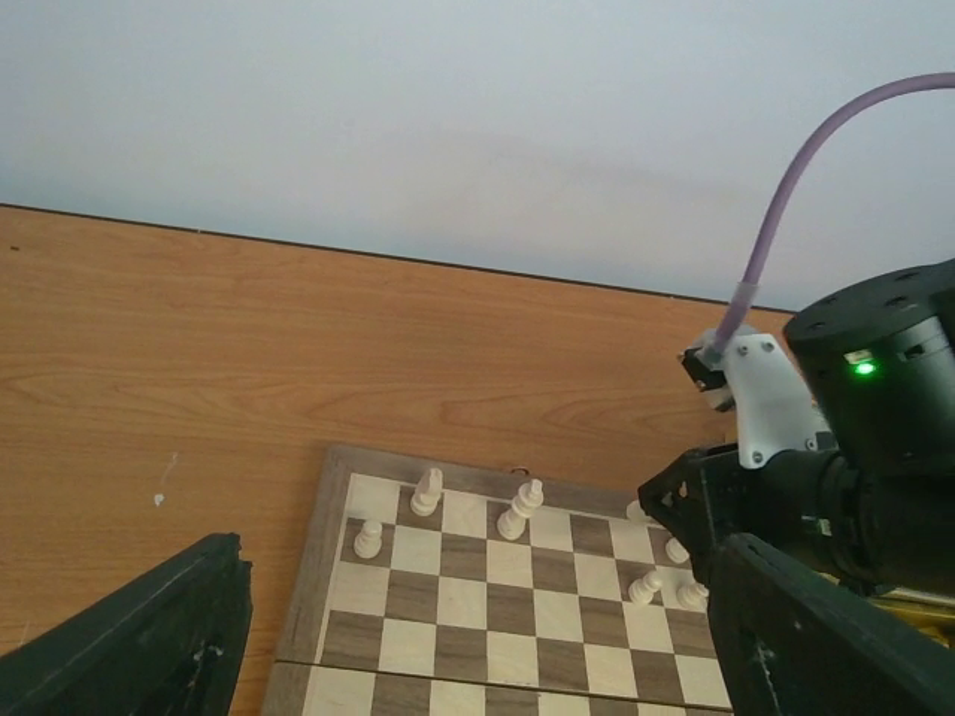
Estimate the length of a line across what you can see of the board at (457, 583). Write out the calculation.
Actual size ≈ 24.9 cm
Edges: (297, 580), (676, 589)
Size in pixels = sqrt((676 - 297)^2 + (589 - 580)^2) = 379 px
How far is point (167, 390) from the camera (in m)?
0.427
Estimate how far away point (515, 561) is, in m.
0.379
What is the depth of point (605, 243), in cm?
67.5
